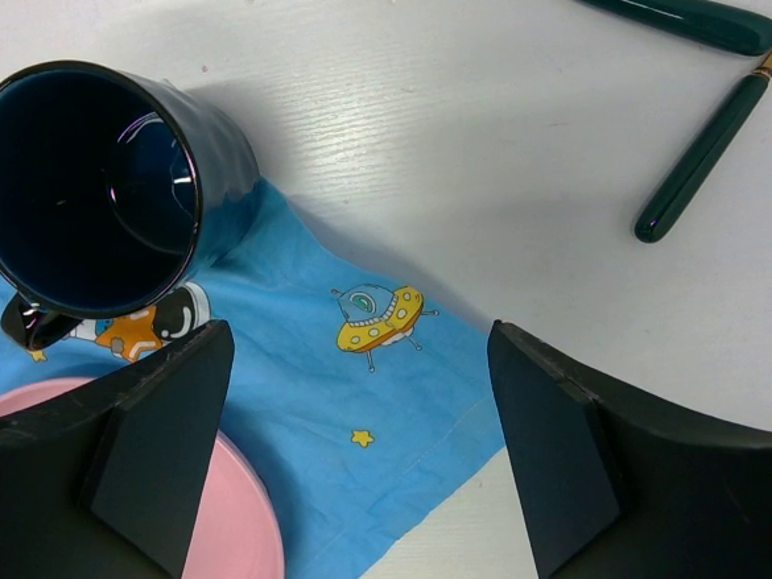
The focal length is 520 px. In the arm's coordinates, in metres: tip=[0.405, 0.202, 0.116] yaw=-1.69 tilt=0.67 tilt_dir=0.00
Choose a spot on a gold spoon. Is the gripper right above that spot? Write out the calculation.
Gold spoon: at (652, 5)
Where the gripper would land: (383, 259)
Error right in the picture ≈ 0.115 m
Error up in the picture ≈ 0.111 m
Picture right, in the arm's axes = (cos(yaw), sin(yaw)) = (cos(-1.69), sin(-1.69)) = (-0.119, -0.993)
Picture up, in the arm's axes = (-sin(yaw), cos(yaw)) = (0.993, -0.119)
Move = error right × picture right + error up × picture up = 0.115 × (-0.119, -0.993) + 0.111 × (0.993, -0.119) = (0.097, -0.127) m
Goal = tip + move = (0.405, 0.202) + (0.097, -0.127) = (0.502, 0.075) m
Distance to move = √(0.097² + (-0.127)²) = 0.160 m
Lined up (within 0.02 m)? 0.160 ≥ 0.02, so no
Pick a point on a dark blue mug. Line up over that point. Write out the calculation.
Dark blue mug: at (85, 197)
Where the gripper would land: (383, 259)
Error right in the picture ≈ -0.135 m
Error up in the picture ≈ 0.034 m
Picture right, in the arm's axes = (cos(yaw), sin(yaw)) = (cos(-1.69), sin(-1.69)) = (-0.119, -0.993)
Picture up, in the arm's axes = (-sin(yaw), cos(yaw)) = (0.993, -0.119)
Move = error right × picture right + error up × picture up = -0.135 × (-0.119, -0.993) + 0.034 × (0.993, -0.119) = (0.050, 0.130) m
Goal = tip + move = (0.405, 0.202) + (0.050, 0.130) = (0.455, 0.332) m
Distance to move = √(0.050² + 0.130²) = 0.139 m
Lined up before the move (within 0.02 m)? 0.139 ≥ 0.02, so no
